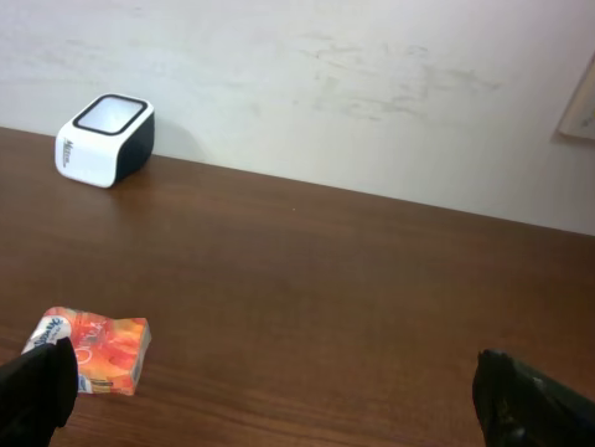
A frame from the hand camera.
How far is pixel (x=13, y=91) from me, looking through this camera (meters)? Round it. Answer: 0.59
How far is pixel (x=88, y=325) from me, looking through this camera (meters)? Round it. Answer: 0.27
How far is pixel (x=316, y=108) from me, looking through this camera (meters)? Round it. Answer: 0.58
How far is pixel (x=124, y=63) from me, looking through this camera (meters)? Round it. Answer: 0.56
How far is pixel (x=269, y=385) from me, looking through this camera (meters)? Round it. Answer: 0.29
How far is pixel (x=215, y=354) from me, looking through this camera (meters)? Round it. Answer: 0.31
